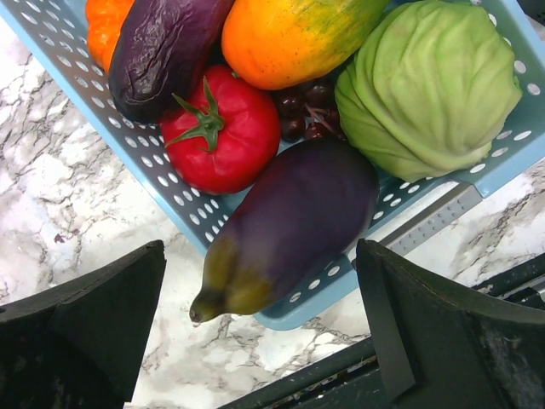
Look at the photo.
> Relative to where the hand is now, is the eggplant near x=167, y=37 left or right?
Pretty sure it's left.
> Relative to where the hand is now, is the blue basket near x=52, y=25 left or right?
Pretty sure it's left.
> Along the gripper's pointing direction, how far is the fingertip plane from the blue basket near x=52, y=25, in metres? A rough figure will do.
The blue basket near x=52, y=25: 0.14 metres.
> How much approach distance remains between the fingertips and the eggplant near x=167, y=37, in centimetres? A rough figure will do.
8 centimetres ahead.
